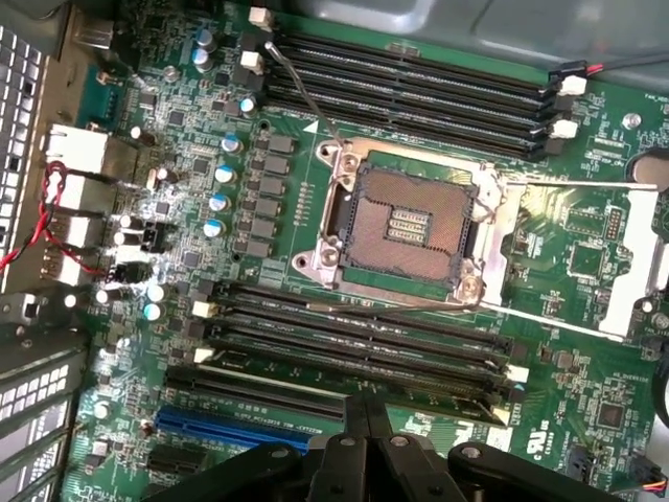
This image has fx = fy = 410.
Estimate the real-world distance between the point at (84, 55) and the point at (274, 342).
6.2 in
i need the depth for the point at (580, 172)
8.0 in
What distance is there between the point at (580, 172) and the point at (529, 261)?
2.0 in
The point at (84, 55) — depth?
7.2 in
